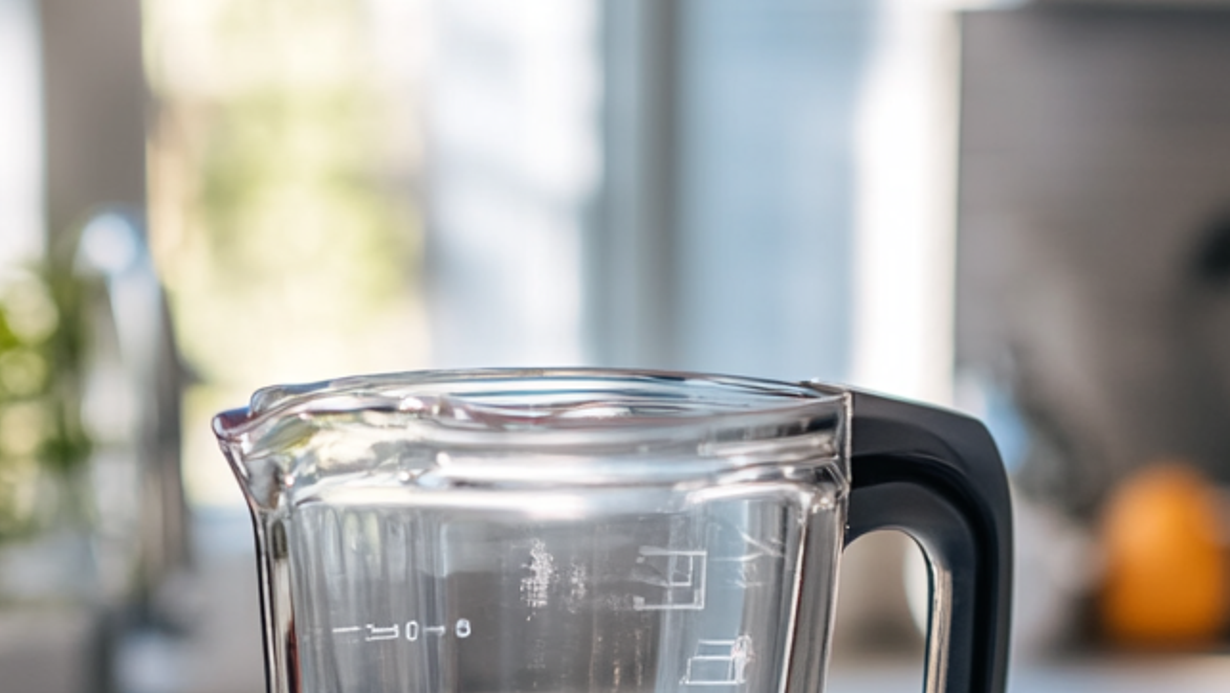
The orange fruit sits 2.04 meters from the camera.
